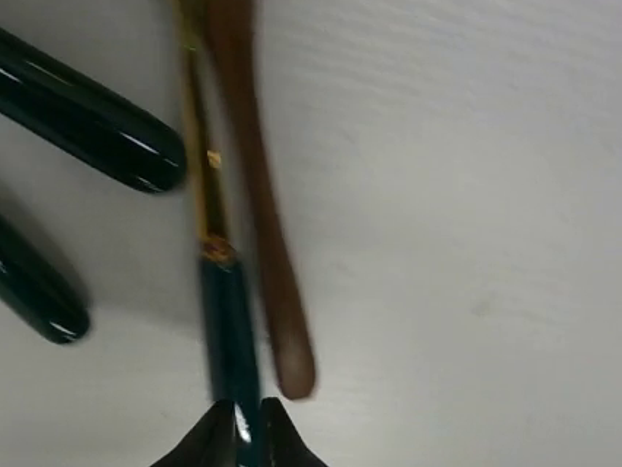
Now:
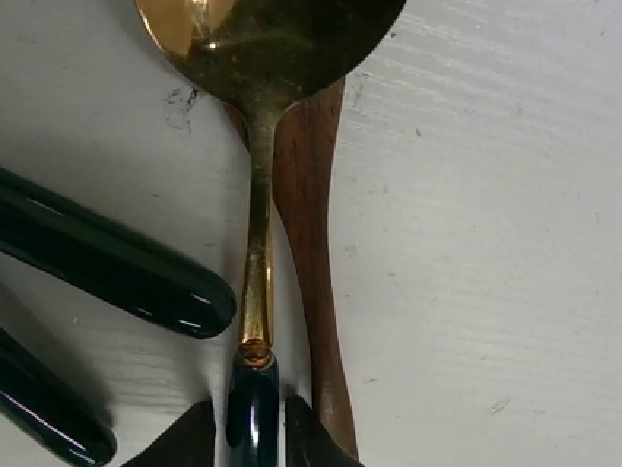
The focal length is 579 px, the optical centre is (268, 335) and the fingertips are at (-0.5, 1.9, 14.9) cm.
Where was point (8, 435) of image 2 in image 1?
out of view
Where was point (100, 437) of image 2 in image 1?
[76, 308]
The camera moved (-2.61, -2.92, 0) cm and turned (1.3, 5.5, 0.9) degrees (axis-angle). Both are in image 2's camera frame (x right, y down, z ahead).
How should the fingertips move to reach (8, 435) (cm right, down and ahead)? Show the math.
Same point in image 1: out of view, so can't triangulate
Estimated depth ≈ 14.7 cm
Right of the camera = (x - centre x) · depth / focal length = (8 - 268) · 14.7 / 579 = -6.6 cm
Down from the camera = (y - centre y) · depth / focal length = (435 - 335) · 14.7 / 579 = 2.5 cm
From the fingertips = (right, down, depth) - fingertips = (-6.6, 2.5, 14.7) - (-0.5, 1.9, 14.9) = (-6.1, 0.6, -0.2) cm
Between the fingers? no
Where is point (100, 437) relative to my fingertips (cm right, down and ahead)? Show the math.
Same point in image 1: (76, 308)
Lens distortion: small
Without the rotation = (76, 308) rotated by (-1.3, -5.5, -0.9) degrees = (12, 324)
Parallax in y = 324 - 437 = -113 px
Pixels from centre = 324 - 335 = -11 px
Depth = (focal length · move down - pixels from centre · move ahead) / parallax = (579 · (-2.92) - (-11) · 0) / (-113) = (-1690.68 - 0) / (-113) = -1690.68 / (-113) = 15.0 cm
Right of the camera = (x - centre x) · depth / focal length = (100 - 268) · 15.0 / 579 = -4.4 cm
Down from the camera = (y - centre y) · depth / focal length = (437 - 335) · 15.0 / 579 = 2.6 cm
From the fingertips = (right, down, depth) - fingertips = (-4.4, 2.6, 15.0) - (-0.5, 1.9, 14.9) = (-3.9, 0.7, 0.1) cm
Between the fingers? maybe
